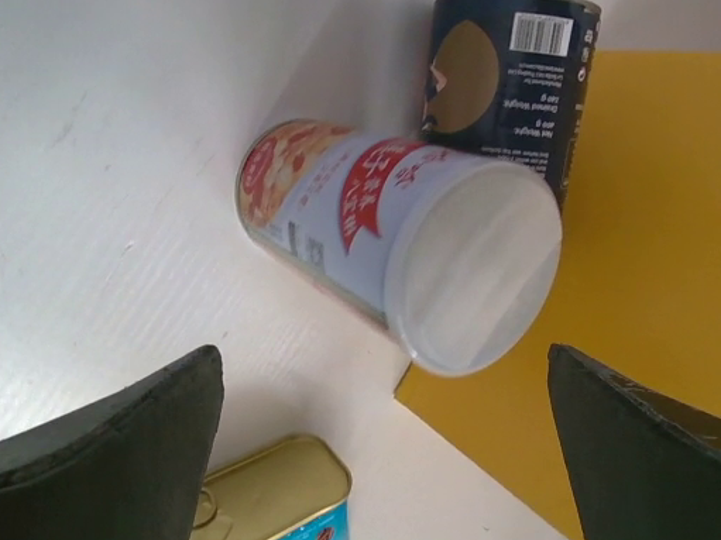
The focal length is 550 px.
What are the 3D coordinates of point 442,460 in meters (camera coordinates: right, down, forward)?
(0.057, 0.134, 0.377)

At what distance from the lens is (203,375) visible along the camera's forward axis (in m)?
0.14

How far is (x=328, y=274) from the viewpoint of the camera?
18.0 centimetres

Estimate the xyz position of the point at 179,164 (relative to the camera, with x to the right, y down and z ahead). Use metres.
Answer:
(-0.071, -0.042, 0.223)

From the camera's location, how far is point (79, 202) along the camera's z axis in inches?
8.21

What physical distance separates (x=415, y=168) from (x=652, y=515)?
0.10m

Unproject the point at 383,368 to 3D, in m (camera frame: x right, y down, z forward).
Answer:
(0.013, 0.058, 0.318)

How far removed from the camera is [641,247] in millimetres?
254

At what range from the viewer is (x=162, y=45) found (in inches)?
8.17

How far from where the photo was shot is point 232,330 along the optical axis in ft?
0.85

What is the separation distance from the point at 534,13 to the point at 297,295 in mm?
161

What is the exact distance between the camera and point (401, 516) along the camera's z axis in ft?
1.22

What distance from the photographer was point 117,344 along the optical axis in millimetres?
231

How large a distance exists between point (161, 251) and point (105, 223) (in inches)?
0.94

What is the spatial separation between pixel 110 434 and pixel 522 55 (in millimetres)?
198

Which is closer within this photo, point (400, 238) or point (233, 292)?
point (400, 238)

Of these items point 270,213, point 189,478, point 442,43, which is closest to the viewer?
point 189,478

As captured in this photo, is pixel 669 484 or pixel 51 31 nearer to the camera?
pixel 669 484

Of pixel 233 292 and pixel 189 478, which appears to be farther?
pixel 233 292

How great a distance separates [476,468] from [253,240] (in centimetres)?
26.5

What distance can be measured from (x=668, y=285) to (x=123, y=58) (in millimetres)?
240

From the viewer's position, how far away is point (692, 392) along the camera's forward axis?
0.702 ft

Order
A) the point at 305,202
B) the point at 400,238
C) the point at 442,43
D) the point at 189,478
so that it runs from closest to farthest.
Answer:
the point at 189,478, the point at 400,238, the point at 305,202, the point at 442,43
